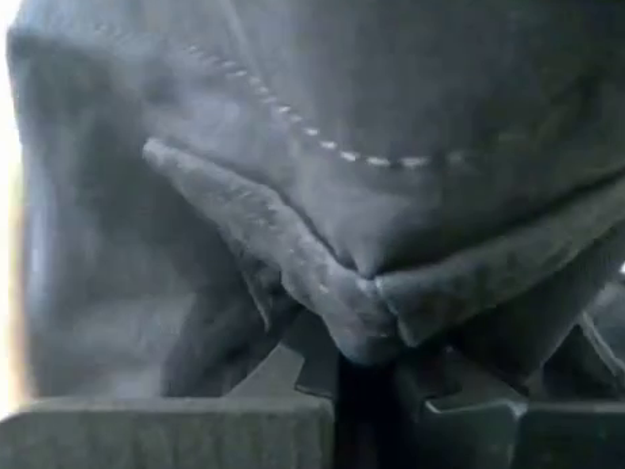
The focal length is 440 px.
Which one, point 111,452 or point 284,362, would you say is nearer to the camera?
point 111,452

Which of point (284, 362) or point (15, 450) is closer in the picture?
point (15, 450)

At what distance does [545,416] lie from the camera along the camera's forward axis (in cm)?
3.5

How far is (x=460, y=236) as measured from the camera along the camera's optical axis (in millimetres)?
69

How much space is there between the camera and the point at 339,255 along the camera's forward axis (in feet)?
0.238

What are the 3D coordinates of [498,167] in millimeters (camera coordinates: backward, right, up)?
(-66, 28, 10)

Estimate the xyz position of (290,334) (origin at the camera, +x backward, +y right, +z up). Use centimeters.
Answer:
(-7.9, -0.4, -1.8)

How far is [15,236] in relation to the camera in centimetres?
22.6

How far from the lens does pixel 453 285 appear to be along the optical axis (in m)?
0.068

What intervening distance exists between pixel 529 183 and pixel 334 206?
0.031 meters

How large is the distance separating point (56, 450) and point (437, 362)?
0.052m

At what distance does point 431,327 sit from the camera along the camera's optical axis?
0.231 feet

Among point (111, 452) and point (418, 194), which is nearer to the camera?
point (111, 452)

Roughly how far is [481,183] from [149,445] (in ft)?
0.182

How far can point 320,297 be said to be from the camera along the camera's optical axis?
7.5cm

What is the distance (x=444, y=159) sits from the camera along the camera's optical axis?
65mm

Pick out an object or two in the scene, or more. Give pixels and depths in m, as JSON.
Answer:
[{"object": "dark grey garment", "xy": [373, 321], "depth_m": 0.070}]
